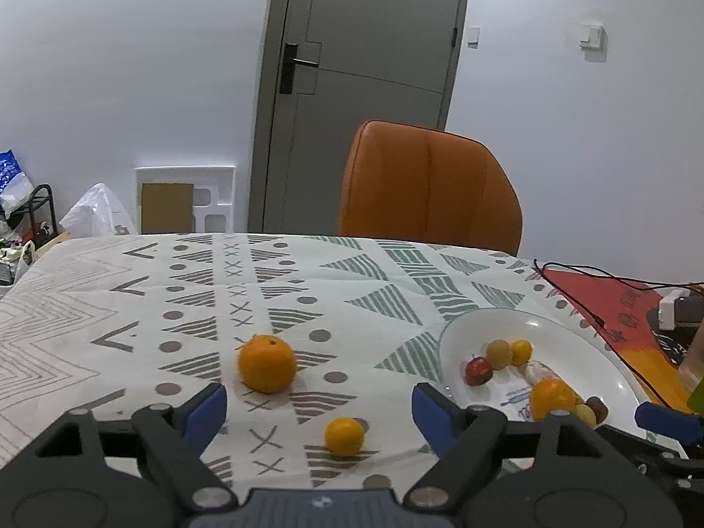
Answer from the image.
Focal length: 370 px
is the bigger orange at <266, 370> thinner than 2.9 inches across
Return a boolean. true
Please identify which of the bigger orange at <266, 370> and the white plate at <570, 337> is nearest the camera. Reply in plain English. The bigger orange is nearer the lens.
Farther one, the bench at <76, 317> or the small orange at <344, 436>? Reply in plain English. That would be the bench.
